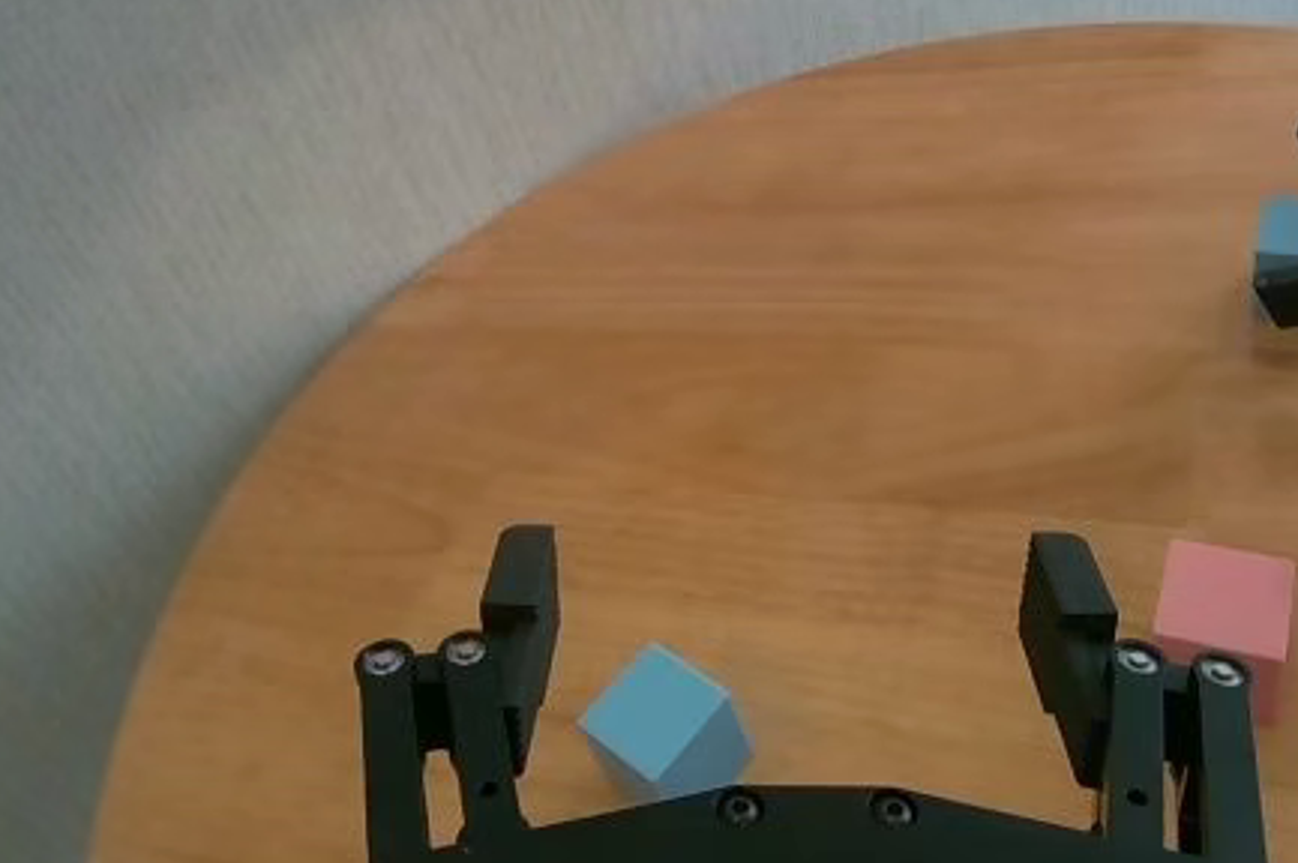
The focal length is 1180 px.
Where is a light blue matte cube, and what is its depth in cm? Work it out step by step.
Pixel: (666, 735)
Endpoints: (625, 786), (717, 683)
Span in pixels = sqrt((717 - 625)^2 + (786 - 683)^2) = 138 px
Actual span ≈ 3.4 cm
Distance = focal length * actual span / span in pixels = 1180 * 3.4 / 138 = 29.1 cm
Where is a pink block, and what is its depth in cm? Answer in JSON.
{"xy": [1227, 597], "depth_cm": 28.9}
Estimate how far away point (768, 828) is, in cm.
11.0
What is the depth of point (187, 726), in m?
0.372
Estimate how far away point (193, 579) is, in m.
0.425
